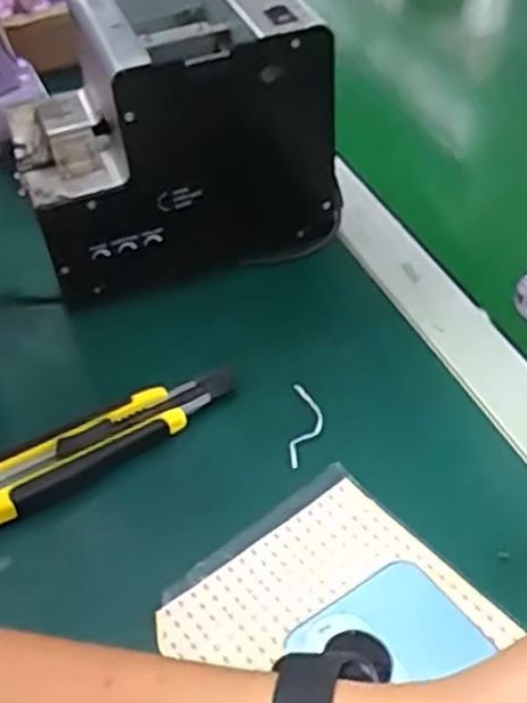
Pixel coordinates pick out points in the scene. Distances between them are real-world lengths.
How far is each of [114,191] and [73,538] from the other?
19.3cm

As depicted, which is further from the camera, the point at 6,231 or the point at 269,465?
the point at 6,231

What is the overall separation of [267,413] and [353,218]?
0.578ft

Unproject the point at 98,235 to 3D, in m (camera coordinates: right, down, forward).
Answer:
(-0.096, -0.067, 0.491)

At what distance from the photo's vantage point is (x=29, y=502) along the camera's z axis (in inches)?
16.21

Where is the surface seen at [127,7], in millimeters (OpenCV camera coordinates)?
(-86, -218, 541)

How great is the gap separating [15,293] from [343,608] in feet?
0.952

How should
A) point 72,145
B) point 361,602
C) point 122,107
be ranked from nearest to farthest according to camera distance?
point 361,602 < point 122,107 < point 72,145

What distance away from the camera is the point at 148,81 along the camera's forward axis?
1.453ft

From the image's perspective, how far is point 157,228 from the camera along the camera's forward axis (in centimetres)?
50.4

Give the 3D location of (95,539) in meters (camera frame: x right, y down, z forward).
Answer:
(-0.082, 0.092, 0.407)

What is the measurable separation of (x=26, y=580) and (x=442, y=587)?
193 mm

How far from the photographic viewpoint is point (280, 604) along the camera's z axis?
374 mm

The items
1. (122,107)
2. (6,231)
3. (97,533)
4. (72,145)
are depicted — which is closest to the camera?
(97,533)

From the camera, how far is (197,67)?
452 millimetres

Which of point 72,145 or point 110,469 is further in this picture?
point 72,145

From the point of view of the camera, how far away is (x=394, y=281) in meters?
0.538

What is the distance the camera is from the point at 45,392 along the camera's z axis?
53.0cm

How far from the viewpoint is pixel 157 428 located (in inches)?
17.43

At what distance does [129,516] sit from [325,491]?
0.099 meters

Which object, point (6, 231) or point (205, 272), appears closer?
point (205, 272)

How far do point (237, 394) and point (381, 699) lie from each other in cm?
22.0

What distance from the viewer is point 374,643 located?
34.7 centimetres
